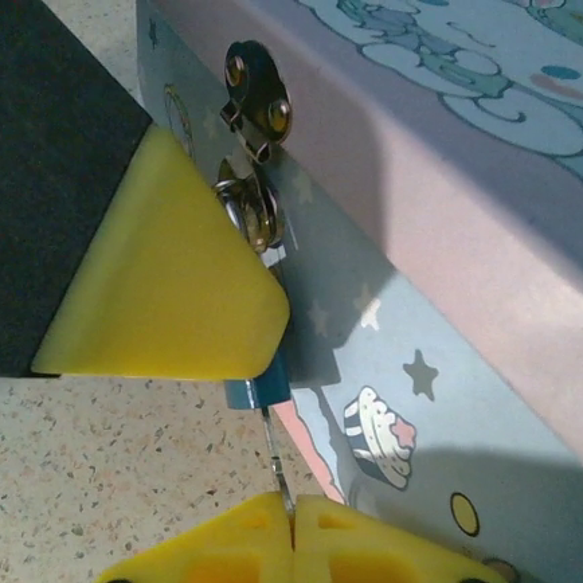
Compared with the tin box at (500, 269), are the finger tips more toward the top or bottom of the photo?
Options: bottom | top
bottom
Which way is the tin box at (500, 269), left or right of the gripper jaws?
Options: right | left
right
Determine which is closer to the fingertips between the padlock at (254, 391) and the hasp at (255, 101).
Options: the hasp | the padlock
the padlock
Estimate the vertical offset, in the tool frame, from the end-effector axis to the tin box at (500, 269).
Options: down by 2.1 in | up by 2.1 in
up by 2.1 in
